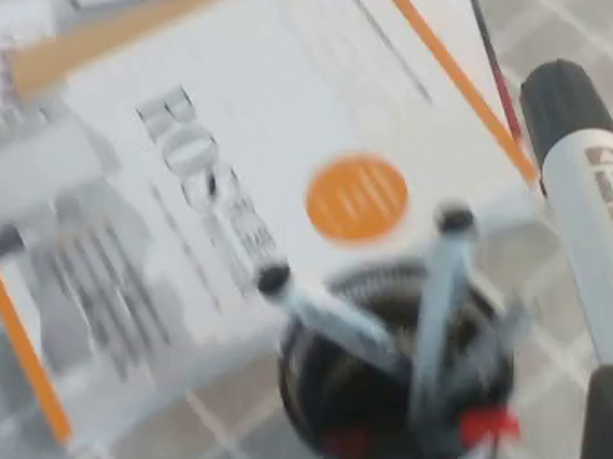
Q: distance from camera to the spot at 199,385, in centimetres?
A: roughly 52.6 cm
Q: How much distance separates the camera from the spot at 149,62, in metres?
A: roughly 0.582 m
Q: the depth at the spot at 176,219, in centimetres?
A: roughly 54.0 cm
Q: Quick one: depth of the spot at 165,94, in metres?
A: roughly 0.572 m
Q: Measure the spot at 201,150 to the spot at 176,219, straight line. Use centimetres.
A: roughly 4.0 cm
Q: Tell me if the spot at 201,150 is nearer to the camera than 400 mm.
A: no
